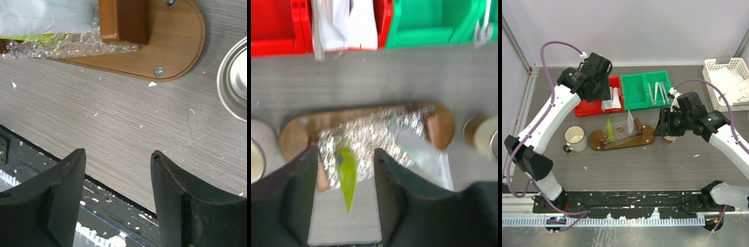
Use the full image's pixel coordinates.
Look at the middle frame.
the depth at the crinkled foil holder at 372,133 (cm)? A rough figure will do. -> About 32 centimetres from the camera.
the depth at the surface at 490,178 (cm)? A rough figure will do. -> About 50 centimetres from the camera.
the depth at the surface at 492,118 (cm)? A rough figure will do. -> About 41 centimetres from the camera.
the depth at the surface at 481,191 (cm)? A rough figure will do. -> About 4 centimetres from the camera.
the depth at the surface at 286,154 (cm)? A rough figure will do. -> About 36 centimetres from the camera.
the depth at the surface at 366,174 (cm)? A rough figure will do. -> About 32 centimetres from the camera.
